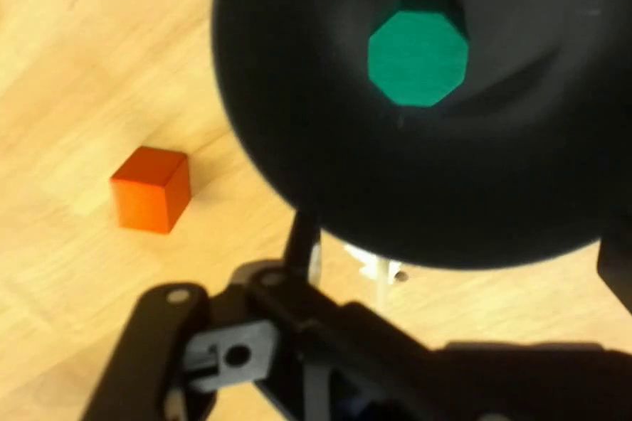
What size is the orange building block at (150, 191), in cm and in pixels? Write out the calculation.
Actual span ≈ 4.3 cm
Endpoints: (144, 229), (157, 149)
Span in pixels = √((157 - 144)² + (229 - 149)²) = 81 px
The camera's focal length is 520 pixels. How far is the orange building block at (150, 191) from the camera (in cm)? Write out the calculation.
Depth = focal length × actual span / span in pixels = 520 × 4.3 / 81 = 27.6 cm
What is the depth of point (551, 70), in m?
0.229
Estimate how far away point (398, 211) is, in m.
0.232
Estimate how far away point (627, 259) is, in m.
0.144
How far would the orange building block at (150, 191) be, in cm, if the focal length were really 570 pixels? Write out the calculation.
Depth = focal length × actual span / span in pixels = 570 × 4.3 / 81 = 30.3 cm
